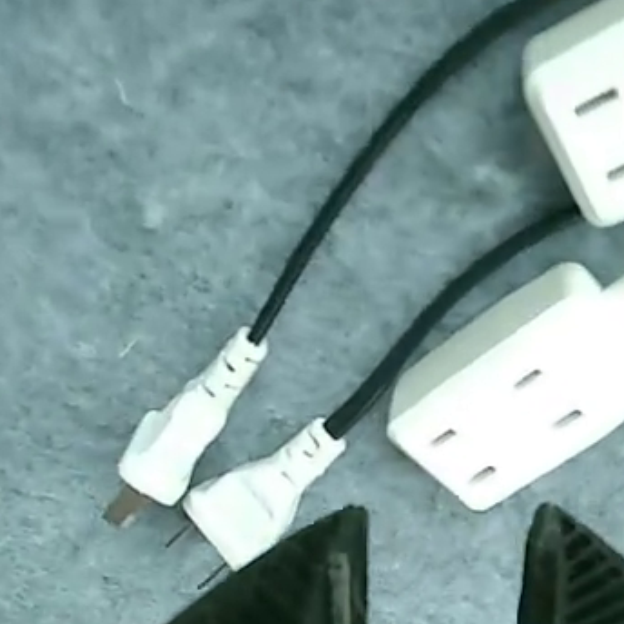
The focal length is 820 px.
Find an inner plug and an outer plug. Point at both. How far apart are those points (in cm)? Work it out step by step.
Inner plug: pixel (256, 497), depth ≈ 18.0 cm
Outer plug: pixel (178, 445), depth ≈ 16.8 cm
Offset across the image ≈ 1.8 cm
Depth offset = 18.0 - 16.8 = 1.2 cm
Straight-line distance = sqrt(offset across the image^2 + depth offset^2) = sqrt(1.8^2 + 1.2^2) = 2.2 cm
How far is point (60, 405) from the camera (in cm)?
18.4
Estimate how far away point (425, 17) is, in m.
0.137
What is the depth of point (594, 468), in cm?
18.6
